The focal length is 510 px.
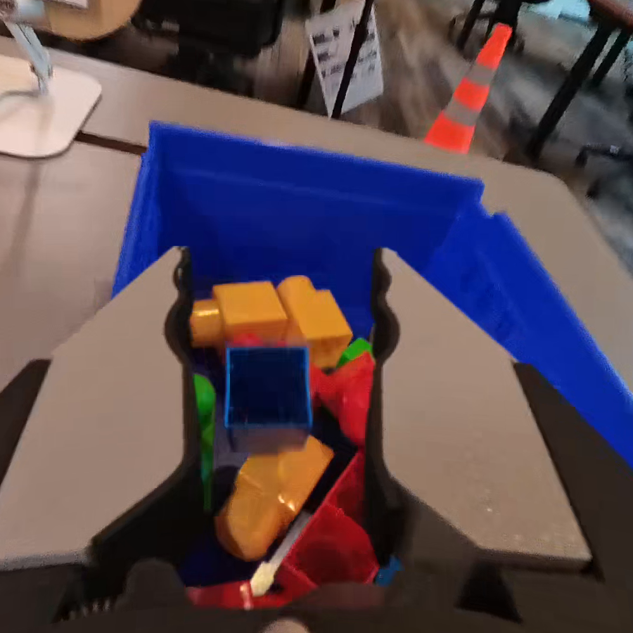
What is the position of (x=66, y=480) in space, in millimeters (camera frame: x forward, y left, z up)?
(69, 35, -22)

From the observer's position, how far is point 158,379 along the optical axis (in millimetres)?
87

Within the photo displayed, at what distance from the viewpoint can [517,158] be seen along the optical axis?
9.486 feet

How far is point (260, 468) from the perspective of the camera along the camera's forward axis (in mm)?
225

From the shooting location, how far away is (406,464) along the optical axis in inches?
2.95

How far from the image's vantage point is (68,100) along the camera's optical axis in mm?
468

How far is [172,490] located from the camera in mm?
69

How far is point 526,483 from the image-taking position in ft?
0.242

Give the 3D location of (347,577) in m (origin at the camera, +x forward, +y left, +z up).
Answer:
(0.226, -0.012, -0.112)

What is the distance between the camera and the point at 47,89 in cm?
46.4

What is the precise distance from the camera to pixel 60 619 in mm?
56
